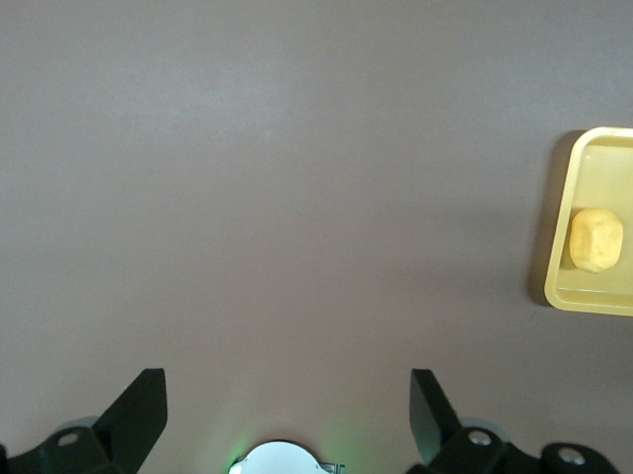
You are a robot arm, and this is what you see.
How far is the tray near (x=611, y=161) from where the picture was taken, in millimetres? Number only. 584
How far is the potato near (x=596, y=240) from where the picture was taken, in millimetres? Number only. 562
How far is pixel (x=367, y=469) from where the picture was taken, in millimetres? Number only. 711
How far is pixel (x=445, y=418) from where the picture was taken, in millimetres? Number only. 116
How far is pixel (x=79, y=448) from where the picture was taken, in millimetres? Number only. 100
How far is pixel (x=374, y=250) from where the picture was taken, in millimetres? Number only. 629
